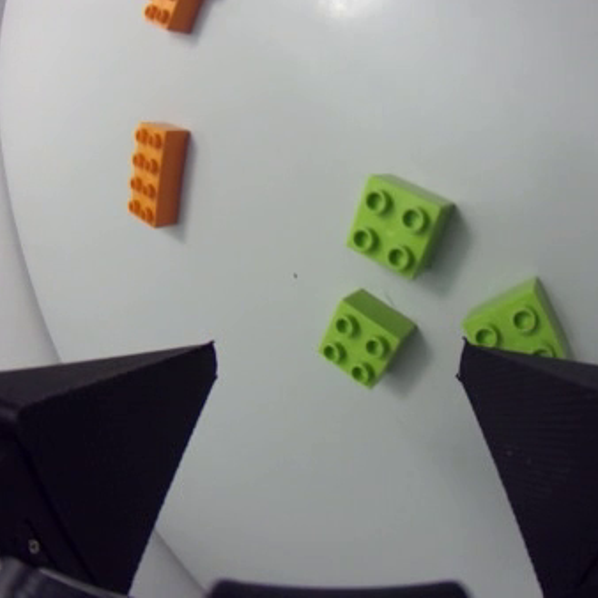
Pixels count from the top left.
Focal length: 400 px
**To pick up the small lime-green plastic brick located at (367, 331), how wide is it across? No need to be exact.**
31 mm

**closer to camera: the green brick located at (513, 322) or the small lime-green plastic brick located at (367, 331)?**
the green brick

